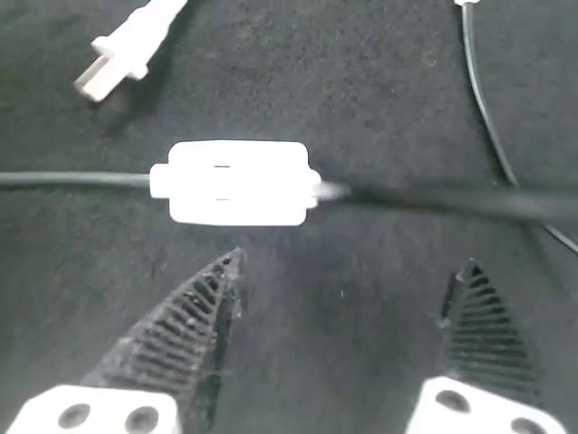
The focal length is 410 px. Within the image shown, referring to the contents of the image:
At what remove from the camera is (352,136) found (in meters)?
0.17

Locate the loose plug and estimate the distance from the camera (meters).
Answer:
[126,45], 0.139 meters

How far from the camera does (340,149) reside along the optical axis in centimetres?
16.8

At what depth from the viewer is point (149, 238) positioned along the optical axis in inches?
6.42

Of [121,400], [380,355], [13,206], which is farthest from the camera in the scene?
[380,355]

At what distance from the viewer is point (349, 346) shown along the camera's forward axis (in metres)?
0.18

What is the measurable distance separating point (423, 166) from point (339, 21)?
6.8 centimetres

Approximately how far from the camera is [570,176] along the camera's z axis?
0.18m

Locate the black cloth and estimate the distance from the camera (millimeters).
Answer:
(361, 90), 166 millimeters

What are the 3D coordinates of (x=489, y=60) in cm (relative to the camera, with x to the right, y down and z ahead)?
(8.5, -6.3, 17.1)

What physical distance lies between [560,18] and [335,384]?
184mm

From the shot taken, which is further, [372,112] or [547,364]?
[547,364]

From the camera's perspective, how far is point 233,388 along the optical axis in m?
0.17

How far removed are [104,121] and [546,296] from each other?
0.20 metres

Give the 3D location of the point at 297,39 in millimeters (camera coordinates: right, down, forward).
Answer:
(5, -67, 161)

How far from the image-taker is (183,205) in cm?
14.3

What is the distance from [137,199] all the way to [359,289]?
0.10 m

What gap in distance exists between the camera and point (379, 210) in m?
0.17

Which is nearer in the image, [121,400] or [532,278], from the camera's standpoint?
[121,400]
